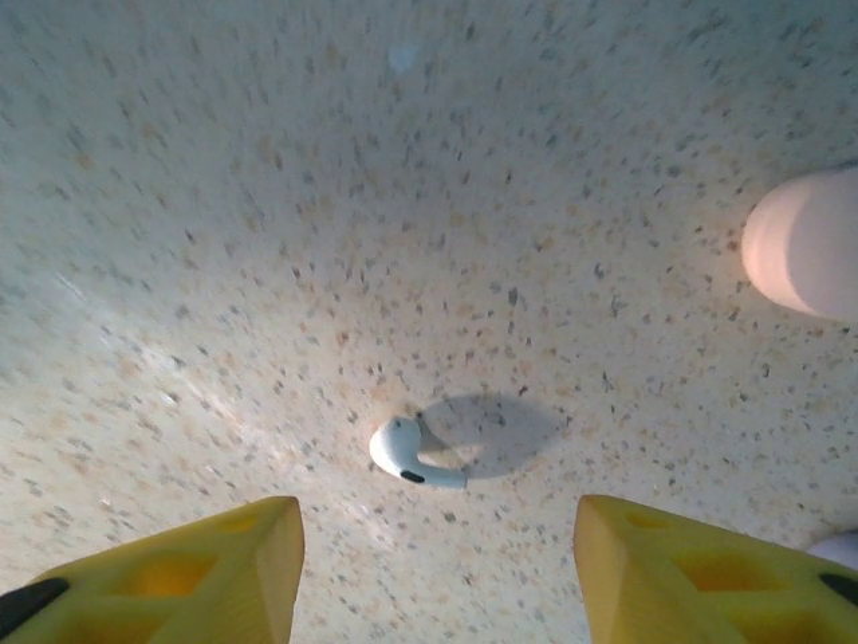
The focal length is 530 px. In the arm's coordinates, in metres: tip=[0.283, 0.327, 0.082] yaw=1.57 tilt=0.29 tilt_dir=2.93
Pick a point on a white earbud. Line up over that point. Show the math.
White earbud: at (394, 443)
Going straight down, the gripper lands at: (423, 400)
Gap right in the picture ≈ -0.009 m
Gap up in the picture ≈ -0.010 m
Picture right, in the arm's axes = (cos(yaw), sin(yaw)) = (cos(1.57), sin(1.57)) = (0.001, 1.000)
Picture up, in the arm's axes = (-sin(yaw), cos(yaw)) = (-1.000, 0.001)
Move = gap right × picture right + gap up × picture up = -0.009 × (0.001, 1.000) + (-0.010) × (-1.000, 0.001) = (0.010, -0.009) m
New position = tip + move = (0.283, 0.327) + (0.010, -0.009) = (0.293, 0.318) m
Length of the move = √(0.010² + (-0.009)²) = 0.013 m
Already lined up (within 0.02 m)? 0.013 < 0.02, so yes
